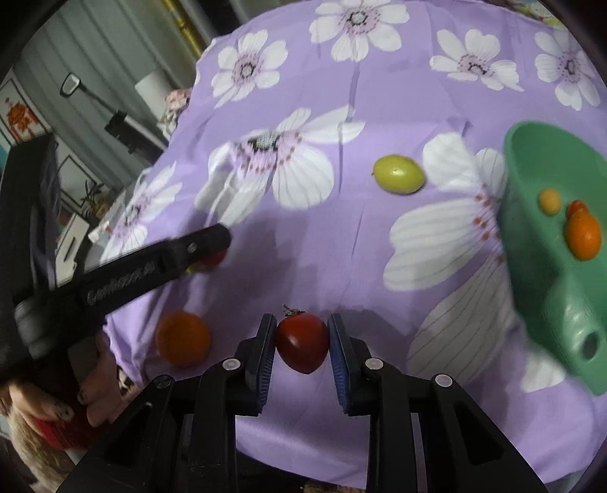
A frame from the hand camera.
Input: distance camera the surface at (374, 91)
Output: 30.3 cm
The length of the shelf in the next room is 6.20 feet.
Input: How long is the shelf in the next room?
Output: 6.20 feet
Input: At what distance from the camera does the surface at (379, 247) appear?
Output: 17.3 cm
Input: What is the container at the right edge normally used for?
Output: Holding things such as fruit
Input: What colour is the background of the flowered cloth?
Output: The background of the cloth is light purple.
Input: How far away from the viewer does the surface at (208, 212) sit?
Output: 24.6 cm
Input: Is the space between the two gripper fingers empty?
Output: No, there is a small red fruit between them.
Input: Which of these is closer to the viewer: the orange at (183, 344) or the cloth-covered table at (342, 95)?
Output: the orange
